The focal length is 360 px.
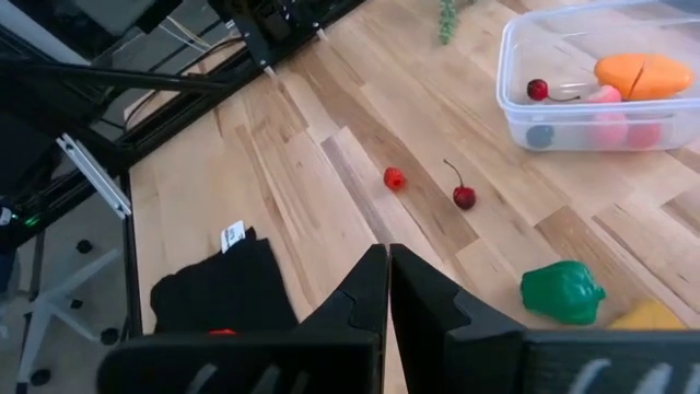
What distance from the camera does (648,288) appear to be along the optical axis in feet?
0.915

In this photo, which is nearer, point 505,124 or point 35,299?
point 505,124

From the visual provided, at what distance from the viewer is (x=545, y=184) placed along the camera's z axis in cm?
34.6

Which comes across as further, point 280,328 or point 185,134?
point 185,134

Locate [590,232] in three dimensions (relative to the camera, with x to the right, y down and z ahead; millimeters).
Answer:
(206, 30, 312)

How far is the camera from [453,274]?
338 mm

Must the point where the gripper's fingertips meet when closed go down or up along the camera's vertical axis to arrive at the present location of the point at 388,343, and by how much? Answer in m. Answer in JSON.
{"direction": "down", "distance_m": 0.116}

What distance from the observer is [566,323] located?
0.890 feet

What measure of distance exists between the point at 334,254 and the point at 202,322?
0.539ft

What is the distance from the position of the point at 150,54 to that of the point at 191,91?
2472 millimetres

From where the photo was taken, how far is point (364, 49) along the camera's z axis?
0.537m

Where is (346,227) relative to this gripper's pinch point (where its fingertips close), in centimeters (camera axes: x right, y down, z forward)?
(-2.3, 1.4, 29.6)

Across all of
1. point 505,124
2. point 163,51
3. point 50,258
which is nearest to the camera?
point 505,124

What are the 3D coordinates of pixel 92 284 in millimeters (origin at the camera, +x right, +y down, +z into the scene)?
(-1301, 420, 1731)

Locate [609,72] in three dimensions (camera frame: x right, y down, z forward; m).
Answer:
(0.243, -0.121, 0.338)

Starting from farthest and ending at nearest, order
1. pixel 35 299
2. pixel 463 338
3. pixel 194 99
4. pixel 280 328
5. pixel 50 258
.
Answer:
pixel 50 258 > pixel 35 299 > pixel 194 99 > pixel 280 328 > pixel 463 338

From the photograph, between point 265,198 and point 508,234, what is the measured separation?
0.980 feet

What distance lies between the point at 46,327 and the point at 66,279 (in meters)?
0.213

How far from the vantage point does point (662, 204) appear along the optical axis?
302 mm

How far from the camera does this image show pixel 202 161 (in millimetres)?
557

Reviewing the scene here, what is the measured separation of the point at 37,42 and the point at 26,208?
9.289ft

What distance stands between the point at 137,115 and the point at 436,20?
572 millimetres

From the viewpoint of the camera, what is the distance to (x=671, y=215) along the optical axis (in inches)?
11.64

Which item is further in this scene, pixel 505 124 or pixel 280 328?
pixel 505 124

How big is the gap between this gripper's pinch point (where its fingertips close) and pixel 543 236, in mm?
269

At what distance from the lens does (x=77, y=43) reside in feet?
9.221

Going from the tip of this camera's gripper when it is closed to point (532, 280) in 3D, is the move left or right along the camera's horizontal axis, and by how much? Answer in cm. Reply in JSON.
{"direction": "right", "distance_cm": 13.0}
